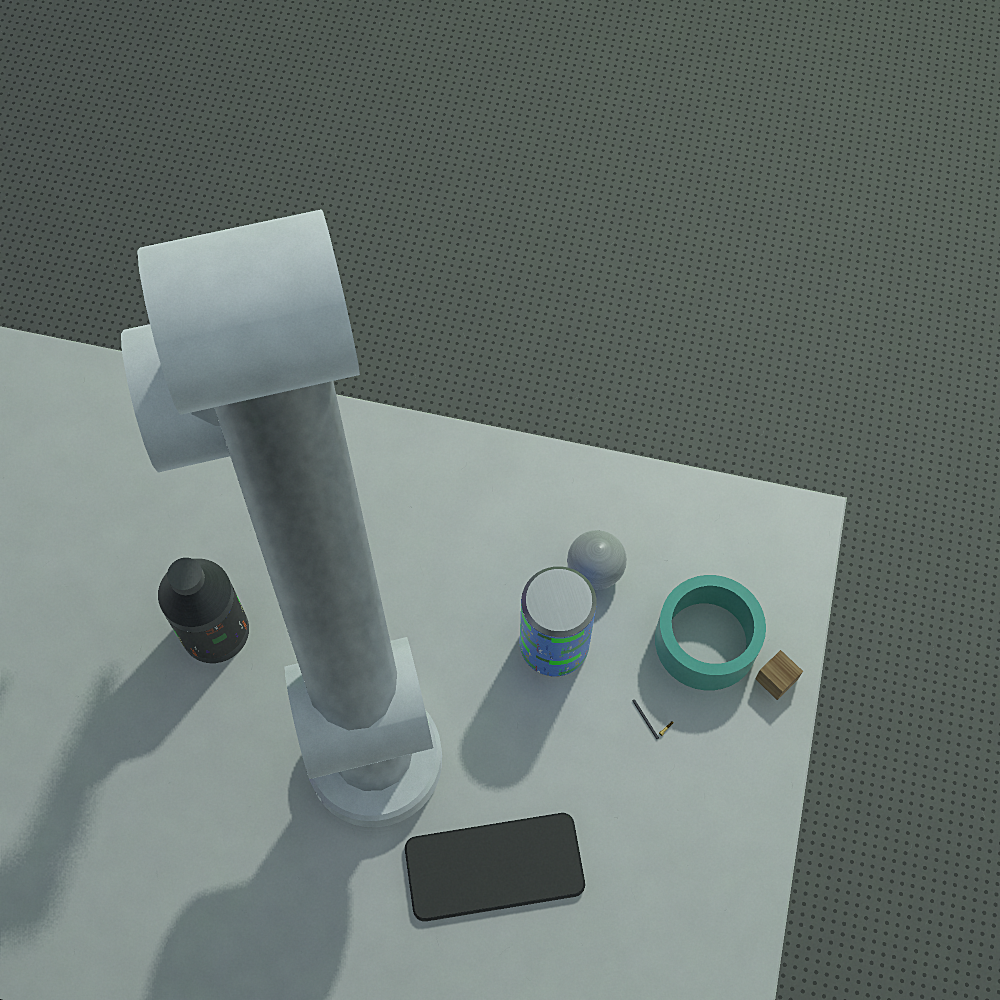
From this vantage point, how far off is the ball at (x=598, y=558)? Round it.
1.4 m

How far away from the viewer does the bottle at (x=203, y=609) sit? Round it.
1.3 m

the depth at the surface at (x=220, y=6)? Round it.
2.8 m

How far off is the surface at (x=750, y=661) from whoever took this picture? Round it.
1.3 m

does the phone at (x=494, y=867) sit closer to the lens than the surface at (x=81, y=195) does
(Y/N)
Y

